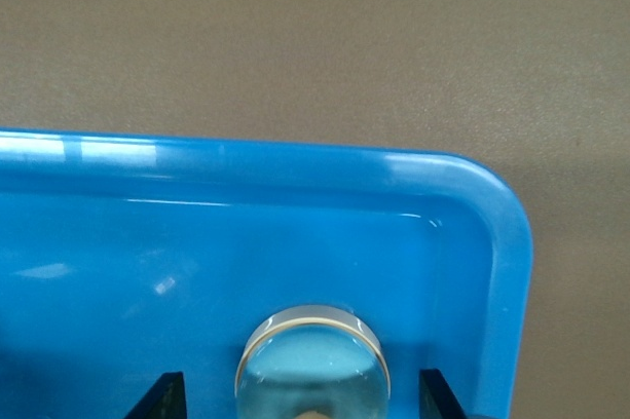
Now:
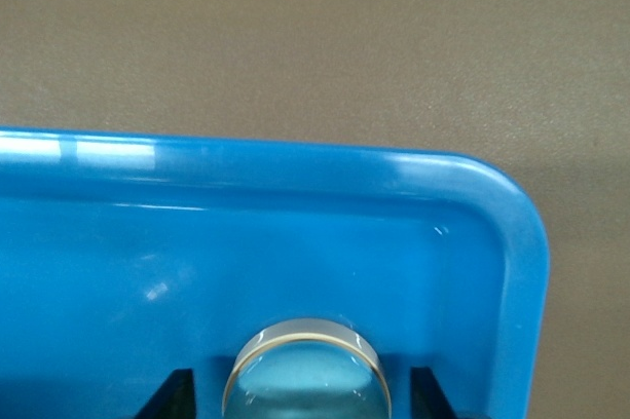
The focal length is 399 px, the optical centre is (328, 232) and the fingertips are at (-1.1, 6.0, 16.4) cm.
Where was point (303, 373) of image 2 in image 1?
[310, 353]
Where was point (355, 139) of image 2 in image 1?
[356, 139]
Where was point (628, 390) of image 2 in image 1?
[609, 371]
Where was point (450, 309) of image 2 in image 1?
[444, 297]
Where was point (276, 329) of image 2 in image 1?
[284, 314]
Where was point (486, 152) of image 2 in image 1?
[477, 151]
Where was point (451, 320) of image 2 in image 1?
[445, 307]
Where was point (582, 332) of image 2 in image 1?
[566, 317]
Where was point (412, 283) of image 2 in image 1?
[409, 273]
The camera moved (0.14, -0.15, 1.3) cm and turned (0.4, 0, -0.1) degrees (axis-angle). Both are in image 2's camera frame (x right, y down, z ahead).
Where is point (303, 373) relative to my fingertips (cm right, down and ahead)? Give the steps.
Match in image 1: (310, 353)
Lens distortion: small
Corrected for the turn = (310, 353) rotated by (-0.4, 0, 0.1) degrees = (310, 356)
Shift in y = 356 - 373 = -17 px
Pixels from centre = 356 - 232 = 124 px
Depth = (focal length * move down - pixels from centre * move ahead) / shift = (399 * (-0.15) - 124 * 1.3) / (-17) = (-59.85 - 161.2) / (-17) = -221.05 / (-17) = 13.0 cm
Right of the camera = (x - centre x) * depth / focal length = (303 - 328) * 13.0 / 399 = -0.8 cm
Down from the camera = (y - centre y) * depth / focal length = (373 - 232) * 13.0 / 399 = 4.6 cm
Offset = (right, down, depth) - fingertips = (-0.8, 4.6, 13.0) - (-1.1, 6.0, 16.4) = (0.3, -1.4, -3.4) cm
If I closed now, would that point be between the fingertips? maybe
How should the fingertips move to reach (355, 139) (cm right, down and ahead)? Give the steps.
Match in image 1: (356, 139)
Lens distortion: small
Corrected for the turn = (356, 139) rotated by (-0.4, 0, 0.1) degrees = (356, 142)
Shift in y = 142 - 139 = 3 px, too small to triangulate
Depth ≈ 14.6 cm
Right of the camera = (x - centre x) * depth / focal length = (355 - 328) * 14.6 / 399 = 1.0 cm
Down from the camera = (y - centre y) * depth / focal length = (139 - 232) * 14.6 / 399 = -3.4 cm
Offset = (right, down, depth) - fingertips = (1.0, -3.4, 14.6) - (-1.1, 6.0, 16.4) = (2.1, -9.4, -1.8) cm
If I closed now, would that point be between the fingertips? no
